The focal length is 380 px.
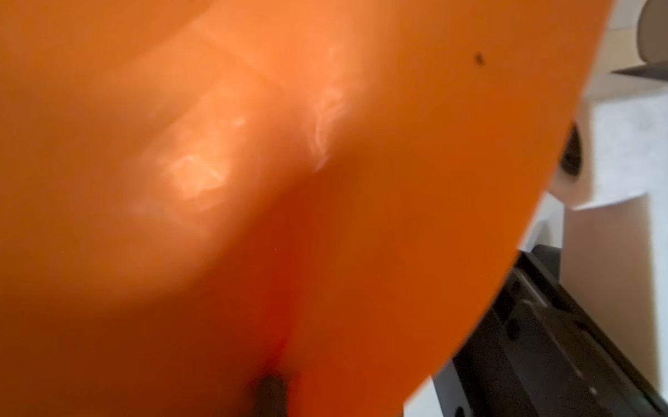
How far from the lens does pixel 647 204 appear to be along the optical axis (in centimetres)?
10.6

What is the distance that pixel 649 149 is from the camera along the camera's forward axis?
0.330 ft

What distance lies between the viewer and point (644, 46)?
1.655ft

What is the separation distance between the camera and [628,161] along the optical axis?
101mm

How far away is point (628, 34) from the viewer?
51.1cm

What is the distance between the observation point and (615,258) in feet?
0.403

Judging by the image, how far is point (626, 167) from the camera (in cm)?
10.2
